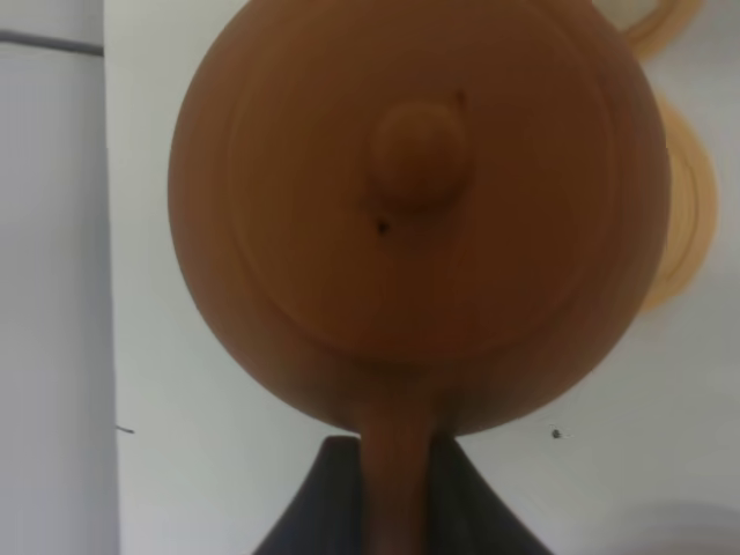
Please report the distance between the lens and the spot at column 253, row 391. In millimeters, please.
I'd estimate 266 millimeters.
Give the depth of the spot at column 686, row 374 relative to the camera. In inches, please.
I'd say 8.7 inches.
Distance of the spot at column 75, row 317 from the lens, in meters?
Depth: 0.297 meters.
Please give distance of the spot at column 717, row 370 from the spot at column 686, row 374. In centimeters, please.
~0.9 centimeters
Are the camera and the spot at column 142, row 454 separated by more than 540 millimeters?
No
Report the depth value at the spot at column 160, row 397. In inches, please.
Roughly 11.2 inches.
